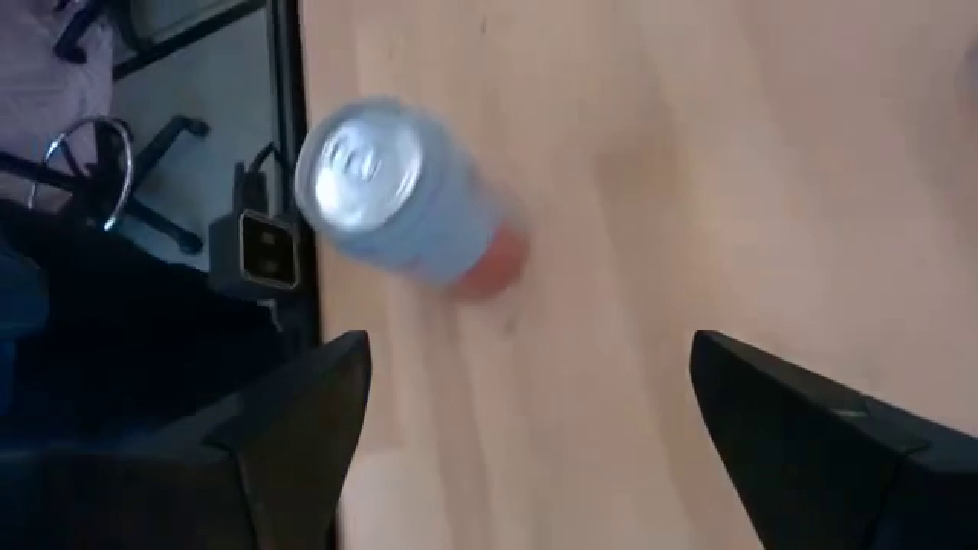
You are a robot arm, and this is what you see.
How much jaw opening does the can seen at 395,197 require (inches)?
approx. 2.3 inches
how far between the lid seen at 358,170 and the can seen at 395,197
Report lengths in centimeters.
approx. 2.0 centimeters
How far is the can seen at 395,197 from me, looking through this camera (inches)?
approx. 6.9 inches
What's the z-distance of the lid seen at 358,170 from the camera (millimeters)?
approx. 181 millimeters
